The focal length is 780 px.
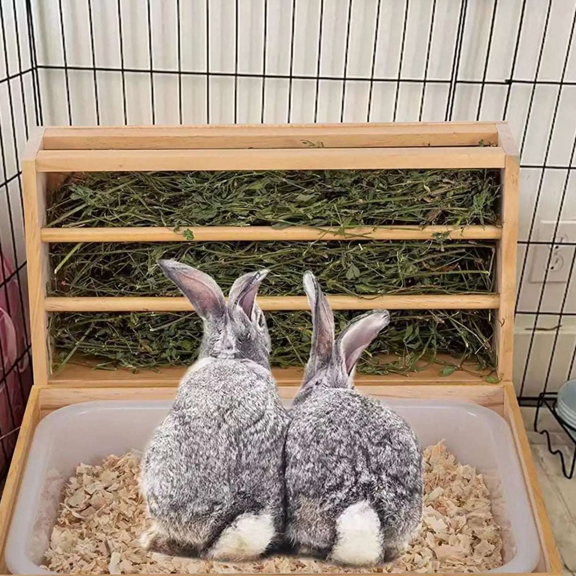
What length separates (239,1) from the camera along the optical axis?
1605 millimetres

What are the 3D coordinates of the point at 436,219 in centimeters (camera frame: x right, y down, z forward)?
(24, -11, 124)

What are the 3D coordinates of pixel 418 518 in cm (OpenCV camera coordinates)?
(17, 31, 102)

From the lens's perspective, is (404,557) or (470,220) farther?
(470,220)

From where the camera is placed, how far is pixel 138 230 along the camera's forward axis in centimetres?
118

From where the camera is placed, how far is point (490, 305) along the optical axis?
1235 mm

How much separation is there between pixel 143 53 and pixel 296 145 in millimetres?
555

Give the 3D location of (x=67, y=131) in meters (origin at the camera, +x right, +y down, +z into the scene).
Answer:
(-0.36, -0.25, 1.27)

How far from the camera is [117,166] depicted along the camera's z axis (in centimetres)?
118

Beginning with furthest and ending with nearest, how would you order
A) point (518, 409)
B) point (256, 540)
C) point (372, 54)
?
point (372, 54) → point (518, 409) → point (256, 540)

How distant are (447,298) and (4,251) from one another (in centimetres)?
106

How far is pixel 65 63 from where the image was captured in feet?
5.42

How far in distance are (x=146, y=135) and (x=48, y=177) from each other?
0.55 ft

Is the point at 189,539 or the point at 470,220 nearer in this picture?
the point at 189,539

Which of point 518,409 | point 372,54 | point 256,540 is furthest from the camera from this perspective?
point 372,54

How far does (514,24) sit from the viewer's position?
64.4 inches

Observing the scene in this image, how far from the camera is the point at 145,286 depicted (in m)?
1.23

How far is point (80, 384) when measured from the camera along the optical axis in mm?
1211

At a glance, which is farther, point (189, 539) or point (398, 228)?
point (398, 228)

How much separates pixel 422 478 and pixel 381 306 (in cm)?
29

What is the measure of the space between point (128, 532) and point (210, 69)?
101cm

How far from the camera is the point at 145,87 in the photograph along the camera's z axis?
65.8 inches

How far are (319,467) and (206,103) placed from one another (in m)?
0.97
